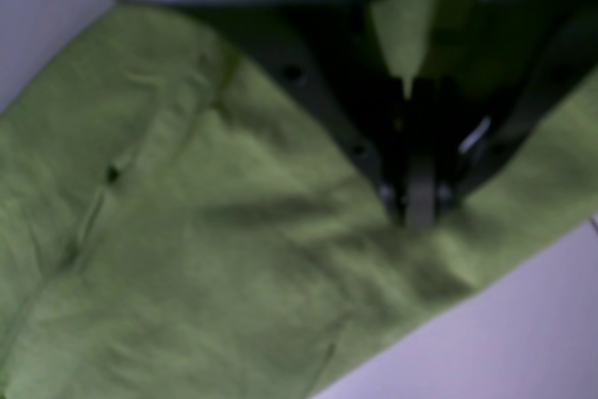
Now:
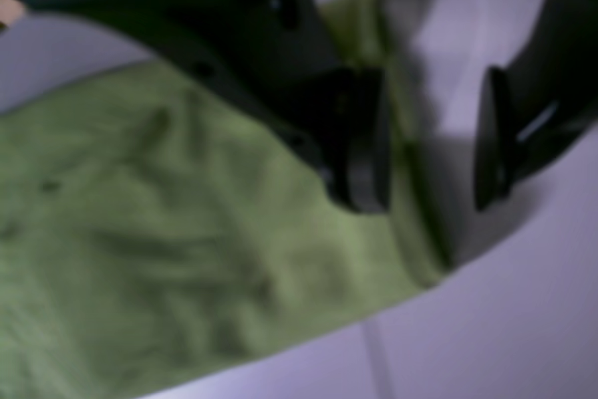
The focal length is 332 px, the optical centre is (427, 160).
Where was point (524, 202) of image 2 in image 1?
out of view
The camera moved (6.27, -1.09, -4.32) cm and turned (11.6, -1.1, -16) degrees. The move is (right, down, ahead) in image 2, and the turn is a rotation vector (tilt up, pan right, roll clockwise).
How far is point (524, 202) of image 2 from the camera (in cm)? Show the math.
Same point in image 1: out of view, so can't triangulate
Depth ≈ 14.7 cm
